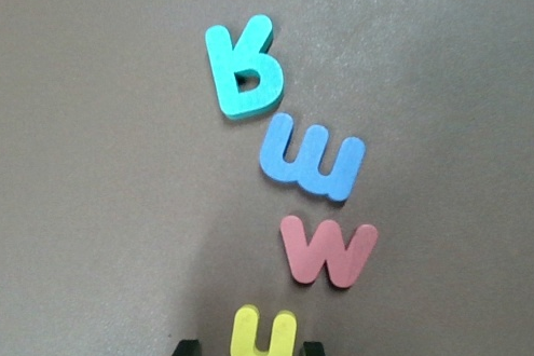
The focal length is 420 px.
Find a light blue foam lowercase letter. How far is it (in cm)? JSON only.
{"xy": [245, 60], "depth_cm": 15.5}
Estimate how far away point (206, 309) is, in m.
0.163
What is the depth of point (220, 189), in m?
0.163
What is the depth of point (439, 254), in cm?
15.8
